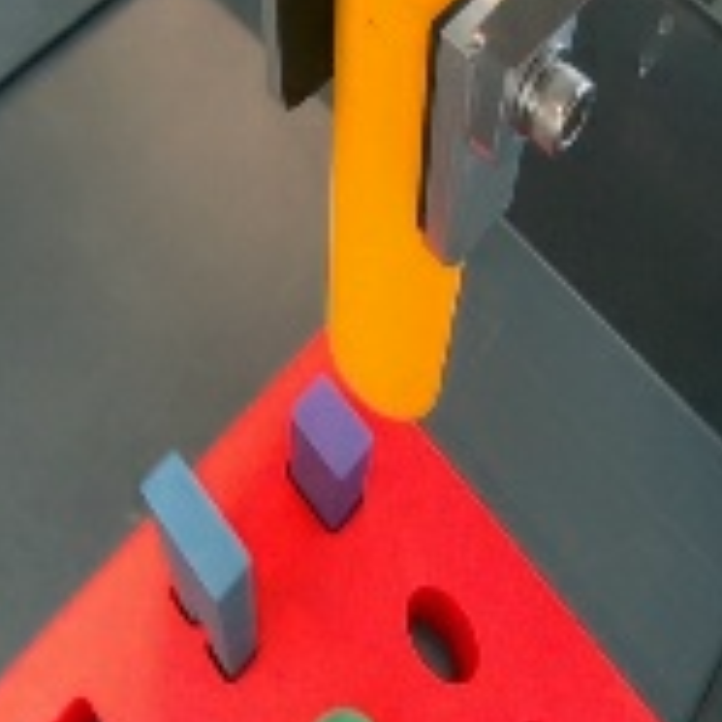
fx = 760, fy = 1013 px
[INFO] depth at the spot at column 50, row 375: 42.7 centimeters
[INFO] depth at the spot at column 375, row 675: 34.2 centimeters
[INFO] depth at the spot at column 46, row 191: 46.7 centimeters
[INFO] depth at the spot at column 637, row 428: 44.9 centimeters
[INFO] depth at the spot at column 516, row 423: 44.4 centimeters
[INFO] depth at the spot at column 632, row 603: 41.5 centimeters
